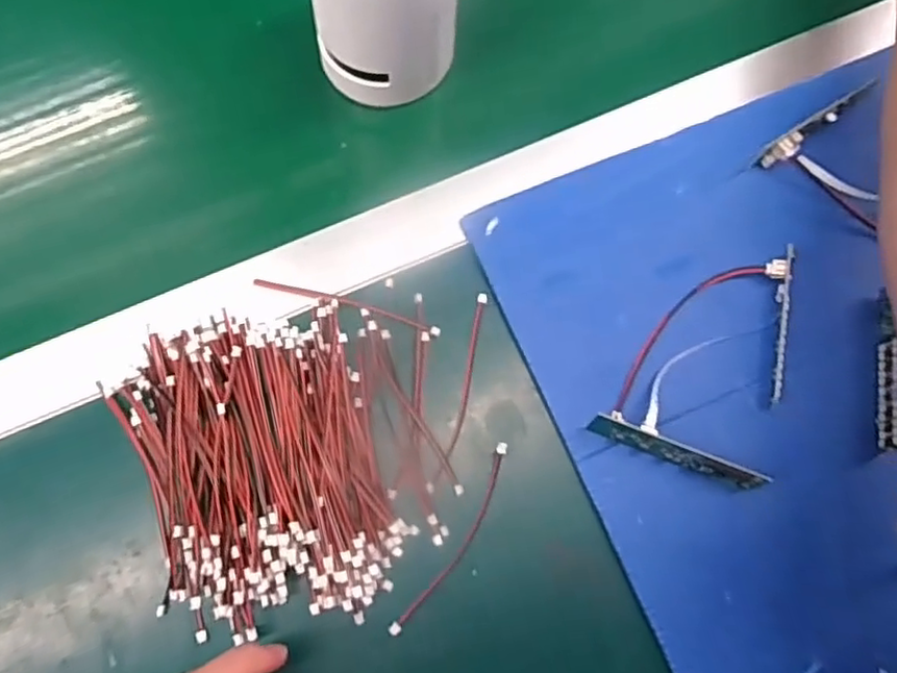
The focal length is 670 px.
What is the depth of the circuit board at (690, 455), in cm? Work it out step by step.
Edge pixels: (591, 420), (762, 485)
True span ≈ 8.9 cm
Span in the image = sqrt((762 - 591)^2 + (485 - 420)^2) = 183 px
Depth = focal length * true span / span in the image = 670 * 8.9 / 183 = 32.6 cm
